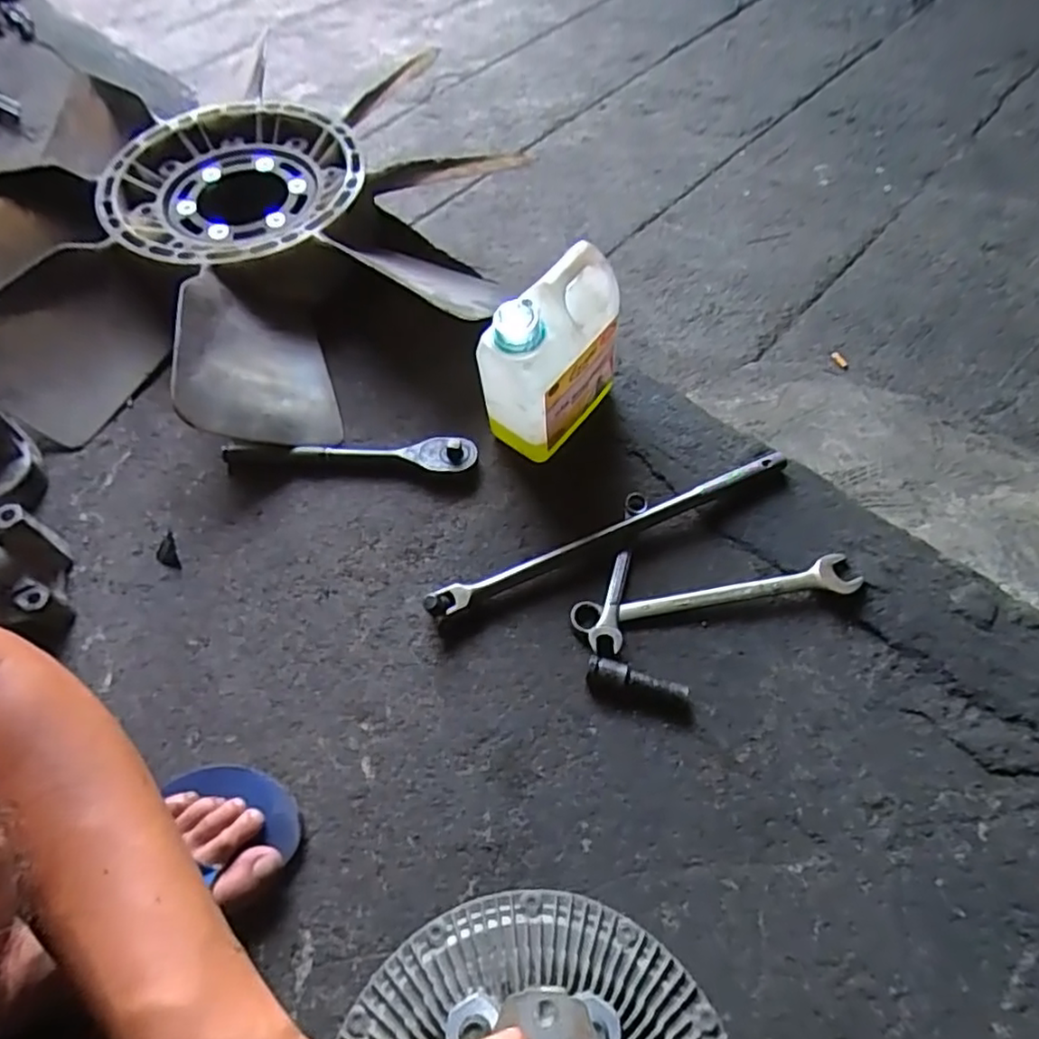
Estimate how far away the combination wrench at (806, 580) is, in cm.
55.8
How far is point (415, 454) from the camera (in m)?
0.616
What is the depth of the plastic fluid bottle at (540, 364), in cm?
58.4
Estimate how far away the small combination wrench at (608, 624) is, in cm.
57.3
